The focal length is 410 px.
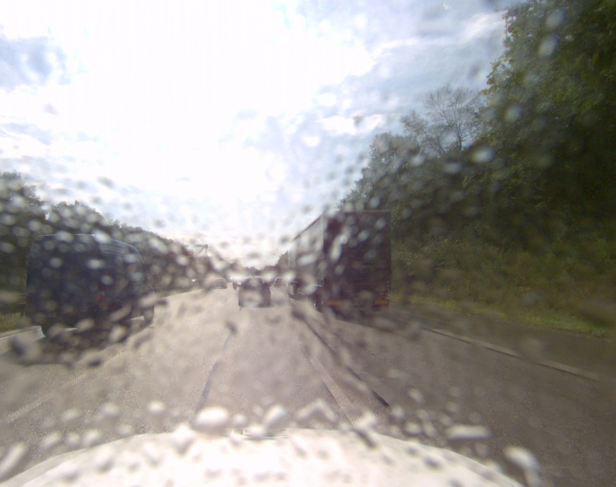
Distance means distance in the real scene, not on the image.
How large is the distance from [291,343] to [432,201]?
30906mm

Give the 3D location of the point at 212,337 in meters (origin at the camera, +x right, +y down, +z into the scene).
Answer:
(-2.46, 2.34, 9.88)

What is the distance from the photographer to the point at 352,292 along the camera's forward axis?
15.6 meters

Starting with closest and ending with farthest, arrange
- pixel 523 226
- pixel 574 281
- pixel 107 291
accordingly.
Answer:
pixel 107 291 < pixel 574 281 < pixel 523 226

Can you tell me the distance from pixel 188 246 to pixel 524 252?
65.1 meters

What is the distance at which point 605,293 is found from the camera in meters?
15.5

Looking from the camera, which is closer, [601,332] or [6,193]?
[601,332]

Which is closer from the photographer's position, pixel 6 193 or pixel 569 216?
pixel 569 216

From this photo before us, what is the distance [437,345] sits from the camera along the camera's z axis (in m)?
9.04

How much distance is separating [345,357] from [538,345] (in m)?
4.22

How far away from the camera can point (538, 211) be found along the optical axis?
2513 cm

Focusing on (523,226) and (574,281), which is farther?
(523,226)

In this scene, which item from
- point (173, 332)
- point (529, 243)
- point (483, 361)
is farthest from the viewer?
point (529, 243)

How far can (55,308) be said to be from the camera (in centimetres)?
825

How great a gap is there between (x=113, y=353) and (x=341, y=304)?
9.27 meters

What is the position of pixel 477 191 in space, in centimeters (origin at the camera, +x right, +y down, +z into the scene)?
(1092, -332, 2959)

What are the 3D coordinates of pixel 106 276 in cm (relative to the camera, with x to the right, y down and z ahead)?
(-506, 80, 955)

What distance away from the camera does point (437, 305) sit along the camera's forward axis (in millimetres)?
20498

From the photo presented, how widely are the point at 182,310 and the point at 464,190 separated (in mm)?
20083

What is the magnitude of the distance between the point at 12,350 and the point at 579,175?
26.1 m

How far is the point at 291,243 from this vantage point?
29000mm

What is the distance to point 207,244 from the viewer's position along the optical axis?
7745cm

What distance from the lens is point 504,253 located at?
2350 cm
